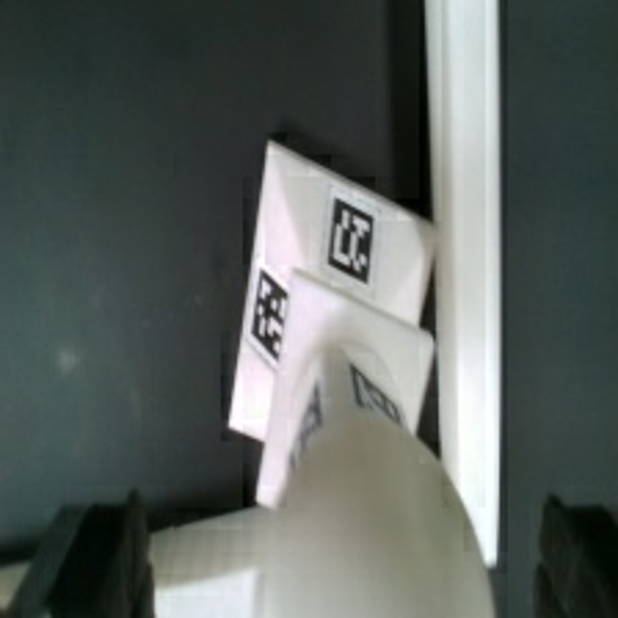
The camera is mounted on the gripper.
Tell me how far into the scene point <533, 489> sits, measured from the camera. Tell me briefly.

25.5 cm.

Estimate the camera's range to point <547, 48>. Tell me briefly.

Depth: 20.9 cm.

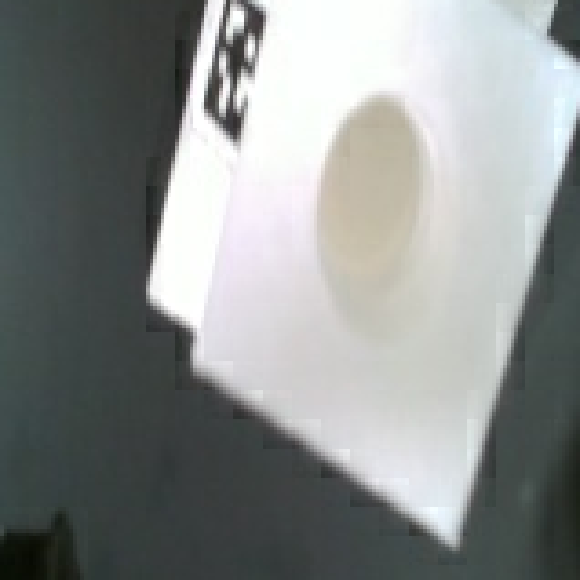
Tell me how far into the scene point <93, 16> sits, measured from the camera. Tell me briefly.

16.0 cm.

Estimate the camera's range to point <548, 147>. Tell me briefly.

Depth: 10.5 cm.

